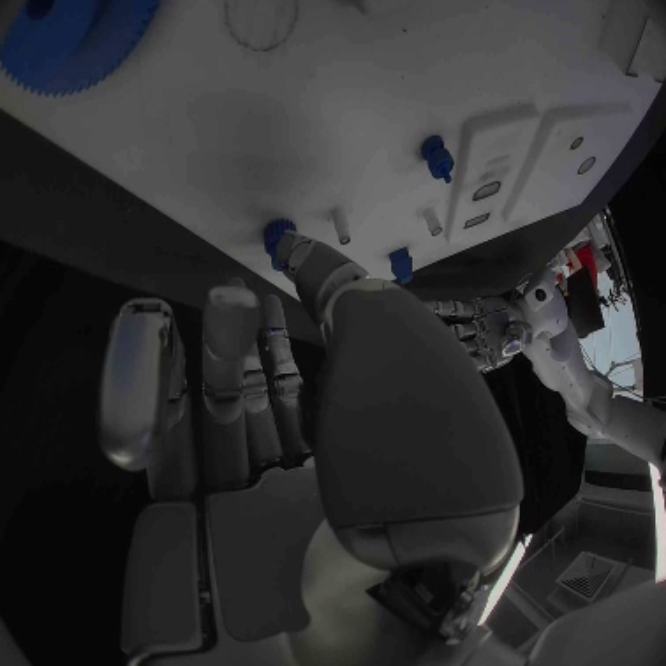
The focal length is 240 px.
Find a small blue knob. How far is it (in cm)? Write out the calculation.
Pixel: (441, 162)
Edge pixels: (428, 138), (450, 182)
Span in the image = √((450 - 428)² + (182 - 138)²) = 49 px
Physical span ≈ 2.3 cm
Distance = focal length · physical span / span in the image = 240 · 2.3 / 49 = 11.3 cm
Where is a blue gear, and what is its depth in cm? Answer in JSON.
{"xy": [273, 233], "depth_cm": 13.4}
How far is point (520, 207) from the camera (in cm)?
17.1
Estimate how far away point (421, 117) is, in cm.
9.5
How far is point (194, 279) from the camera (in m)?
0.167
